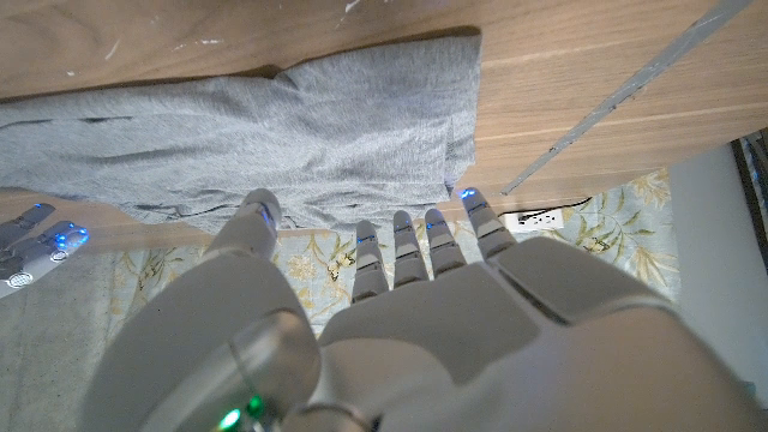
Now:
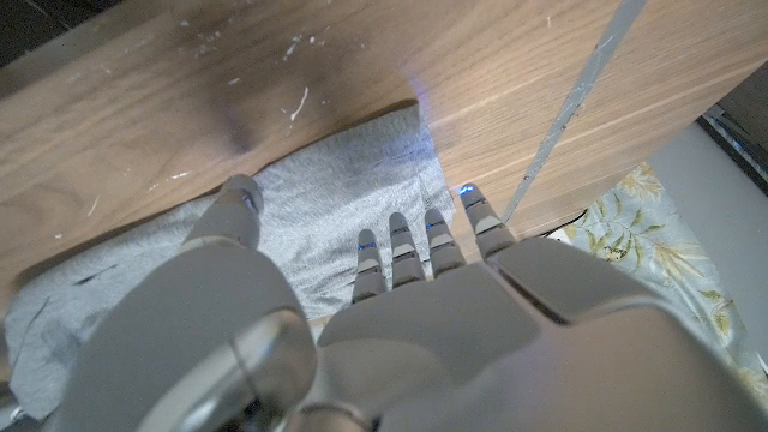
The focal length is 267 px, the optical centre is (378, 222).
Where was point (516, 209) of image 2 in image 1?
[527, 178]
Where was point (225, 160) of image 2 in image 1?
[261, 38]
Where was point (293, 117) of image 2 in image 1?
[348, 7]
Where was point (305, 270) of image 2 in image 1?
[311, 181]
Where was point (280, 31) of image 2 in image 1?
out of view
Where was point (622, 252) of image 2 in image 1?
[605, 246]
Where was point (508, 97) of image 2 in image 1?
[576, 56]
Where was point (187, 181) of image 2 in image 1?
[217, 51]
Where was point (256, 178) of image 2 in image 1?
[290, 72]
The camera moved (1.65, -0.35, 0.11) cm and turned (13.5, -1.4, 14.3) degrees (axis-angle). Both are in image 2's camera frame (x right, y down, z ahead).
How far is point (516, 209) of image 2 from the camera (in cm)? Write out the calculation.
Same point in image 1: (527, 178)
Lens distortion: small
With the camera's turn undone = (527, 178) rotated by (-13.5, 1.4, -14.3) degrees = (524, 205)
Disparity in x = 524 - 516 = 8 px, too small to triangulate
Depth by eye ~ 42.1 cm
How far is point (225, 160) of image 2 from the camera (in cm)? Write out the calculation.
Same point in image 1: (261, 38)
Lens distortion: small, but non-square pixels can throw off triangulation
Depth by eye ~ 15.8 cm
